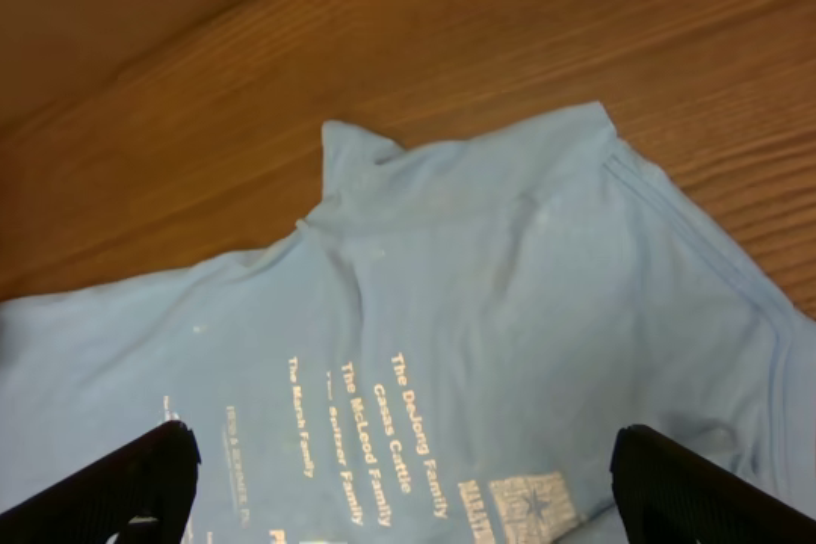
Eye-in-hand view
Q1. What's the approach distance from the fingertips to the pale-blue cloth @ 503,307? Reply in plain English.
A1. Projected onto the approach axis, the distance from the fingertips to the pale-blue cloth @ 503,307 comes to 21.4 centimeters.

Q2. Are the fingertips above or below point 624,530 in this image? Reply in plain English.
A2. The fingertips appear above point 624,530 in the image.

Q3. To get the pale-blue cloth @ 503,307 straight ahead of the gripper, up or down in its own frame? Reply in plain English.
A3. To aim directly at the pale-blue cloth @ 503,307, the end effector must shift, in its own frame, down.

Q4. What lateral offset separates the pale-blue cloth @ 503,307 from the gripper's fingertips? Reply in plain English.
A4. For the fingers to line up with the pale-blue cloth @ 503,307, the hand should shift 6.5 centimeters right.

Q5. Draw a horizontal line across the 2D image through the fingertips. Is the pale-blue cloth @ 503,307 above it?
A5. Yes.

